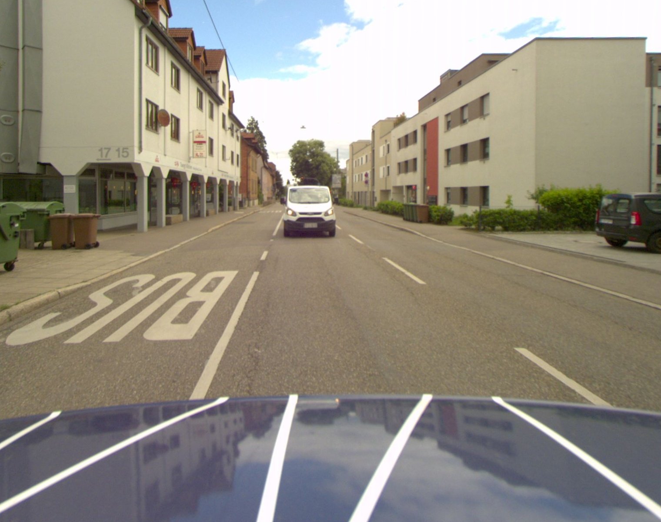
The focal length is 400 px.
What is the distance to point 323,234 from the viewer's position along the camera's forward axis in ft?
55.4

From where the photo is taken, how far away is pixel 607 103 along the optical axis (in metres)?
20.0

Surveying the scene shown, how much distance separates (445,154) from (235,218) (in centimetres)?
1761

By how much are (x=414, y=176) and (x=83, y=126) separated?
31698 mm

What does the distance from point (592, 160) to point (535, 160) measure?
2776 millimetres

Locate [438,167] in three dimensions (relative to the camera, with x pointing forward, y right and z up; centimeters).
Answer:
(3360, 899, 801)

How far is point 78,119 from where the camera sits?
14.3 metres

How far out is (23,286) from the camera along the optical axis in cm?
723

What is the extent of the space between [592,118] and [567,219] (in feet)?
23.0

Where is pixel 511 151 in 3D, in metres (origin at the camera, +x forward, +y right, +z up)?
(22.51, 10.03, 6.18)

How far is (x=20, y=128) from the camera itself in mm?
14173

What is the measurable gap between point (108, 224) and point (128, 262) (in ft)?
31.1

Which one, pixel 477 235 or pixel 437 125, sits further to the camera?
pixel 437 125

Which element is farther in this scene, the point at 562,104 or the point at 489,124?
the point at 489,124

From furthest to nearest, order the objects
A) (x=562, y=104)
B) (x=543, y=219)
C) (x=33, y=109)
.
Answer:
(x=562, y=104) > (x=543, y=219) > (x=33, y=109)

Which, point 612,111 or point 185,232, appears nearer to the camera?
point 185,232

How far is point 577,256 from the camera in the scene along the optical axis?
11.5m

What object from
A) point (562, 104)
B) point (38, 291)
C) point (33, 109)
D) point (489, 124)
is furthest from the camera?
point (489, 124)

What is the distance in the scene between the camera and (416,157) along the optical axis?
3984 centimetres

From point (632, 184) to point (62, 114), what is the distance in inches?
1048

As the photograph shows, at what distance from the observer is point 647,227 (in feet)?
37.3

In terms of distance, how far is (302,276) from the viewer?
27.0 ft

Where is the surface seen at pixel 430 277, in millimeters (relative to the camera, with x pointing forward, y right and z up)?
(8663, 2035, -284)
